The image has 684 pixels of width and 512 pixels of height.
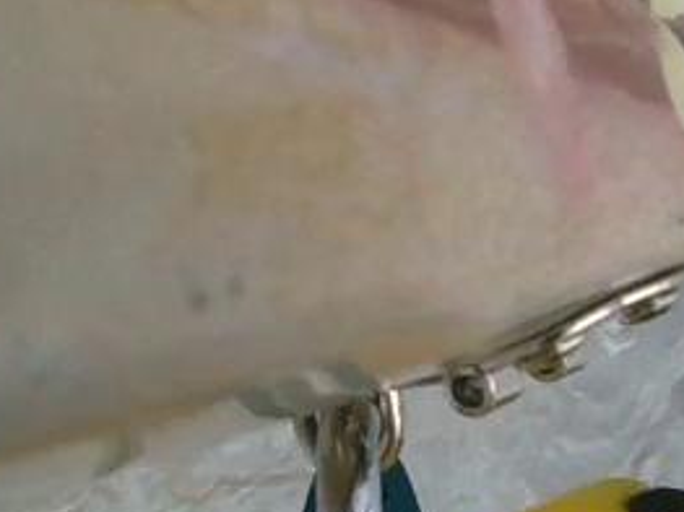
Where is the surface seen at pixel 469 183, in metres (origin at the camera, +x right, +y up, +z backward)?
(0.009, 0.005, -0.069)

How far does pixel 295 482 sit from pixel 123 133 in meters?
0.22

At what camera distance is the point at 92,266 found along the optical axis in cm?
4.9

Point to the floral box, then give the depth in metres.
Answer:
(159, 6), 0.052 metres

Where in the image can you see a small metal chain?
[573,357]

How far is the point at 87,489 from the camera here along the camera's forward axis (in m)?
0.21

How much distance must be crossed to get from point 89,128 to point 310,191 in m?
0.01

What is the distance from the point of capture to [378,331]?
0.207 ft

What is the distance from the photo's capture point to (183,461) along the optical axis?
0.23 meters

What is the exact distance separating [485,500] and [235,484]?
0.453 ft

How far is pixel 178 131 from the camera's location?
0.05 metres

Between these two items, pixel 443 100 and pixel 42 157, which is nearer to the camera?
pixel 42 157

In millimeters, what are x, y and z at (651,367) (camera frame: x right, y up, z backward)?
(149, -54, -493)

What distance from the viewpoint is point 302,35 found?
6.0 cm

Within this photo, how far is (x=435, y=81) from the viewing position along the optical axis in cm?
6.8

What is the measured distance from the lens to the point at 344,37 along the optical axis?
62mm
